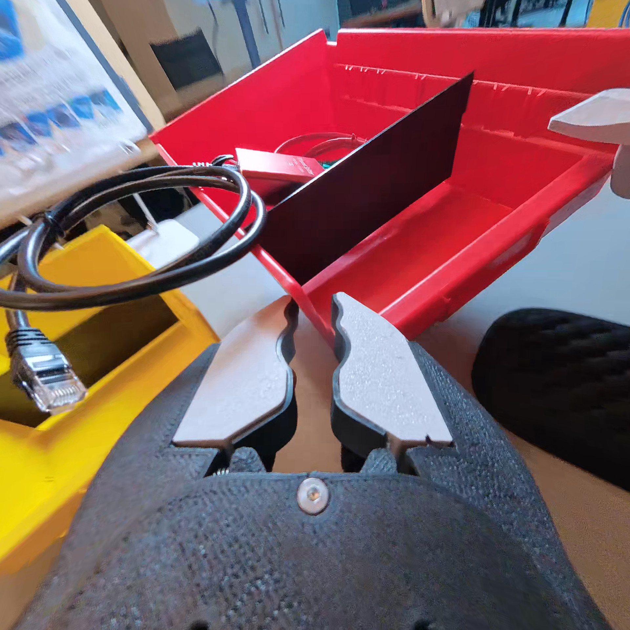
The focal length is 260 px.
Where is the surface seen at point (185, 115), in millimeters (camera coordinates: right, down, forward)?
(-124, -191, 253)

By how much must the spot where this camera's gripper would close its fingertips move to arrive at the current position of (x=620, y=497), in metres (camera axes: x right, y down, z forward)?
(0.194, 0.125, 0.023)

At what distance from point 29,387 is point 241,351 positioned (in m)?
0.117

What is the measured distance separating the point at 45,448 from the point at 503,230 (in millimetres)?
448

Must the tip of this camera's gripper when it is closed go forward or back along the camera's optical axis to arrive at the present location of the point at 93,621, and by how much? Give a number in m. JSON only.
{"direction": "back", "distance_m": 0.108}

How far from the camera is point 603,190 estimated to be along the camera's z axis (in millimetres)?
350

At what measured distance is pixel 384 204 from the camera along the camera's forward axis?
0.669 feet

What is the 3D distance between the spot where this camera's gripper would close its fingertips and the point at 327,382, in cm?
14.0

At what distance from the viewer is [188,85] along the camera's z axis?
6.311 feet

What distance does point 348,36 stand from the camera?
245 millimetres

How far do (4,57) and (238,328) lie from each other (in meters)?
0.509

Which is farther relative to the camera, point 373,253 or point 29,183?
point 29,183

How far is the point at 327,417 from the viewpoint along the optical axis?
239 millimetres

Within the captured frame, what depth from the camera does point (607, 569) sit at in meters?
0.150

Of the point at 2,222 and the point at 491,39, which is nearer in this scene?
the point at 491,39

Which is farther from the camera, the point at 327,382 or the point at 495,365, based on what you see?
the point at 327,382

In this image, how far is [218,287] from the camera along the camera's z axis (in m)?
0.395

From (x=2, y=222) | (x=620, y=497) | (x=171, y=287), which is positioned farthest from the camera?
(x=2, y=222)

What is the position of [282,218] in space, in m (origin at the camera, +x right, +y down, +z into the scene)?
(-0.020, -0.061, 0.166)

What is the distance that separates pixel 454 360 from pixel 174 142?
13.44 inches

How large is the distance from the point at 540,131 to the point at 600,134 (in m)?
0.044

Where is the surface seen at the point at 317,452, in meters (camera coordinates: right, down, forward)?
(0.002, 0.116, 0.222)

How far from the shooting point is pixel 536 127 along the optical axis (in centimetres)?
17.2

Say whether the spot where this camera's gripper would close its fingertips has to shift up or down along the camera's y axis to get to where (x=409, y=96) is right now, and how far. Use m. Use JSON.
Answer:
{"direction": "up", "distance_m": 0.180}

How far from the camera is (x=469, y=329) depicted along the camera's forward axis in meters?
0.264

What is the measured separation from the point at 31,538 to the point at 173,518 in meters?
0.256

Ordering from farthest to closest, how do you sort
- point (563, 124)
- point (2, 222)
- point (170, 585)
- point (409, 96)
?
point (2, 222) > point (409, 96) > point (563, 124) > point (170, 585)
